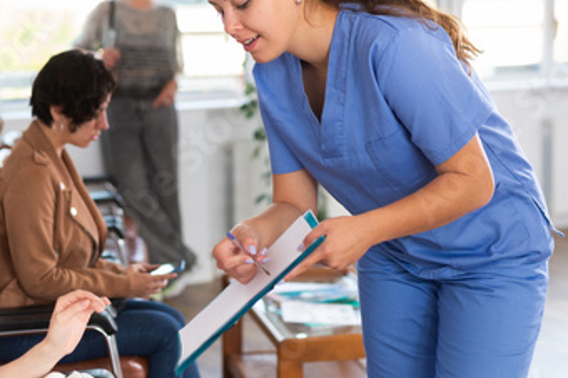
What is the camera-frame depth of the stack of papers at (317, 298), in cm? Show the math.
Edges: (263, 301), (358, 292)
Real size across the view ≈ 32.8 cm
Apparent size = √((358 - 263)² + (301 - 292)²) = 95 px
Focal length ≈ 900 px
Distance from the camera = focal length · real size / apparent size = 900 · 32.8 / 95 = 310.7 cm
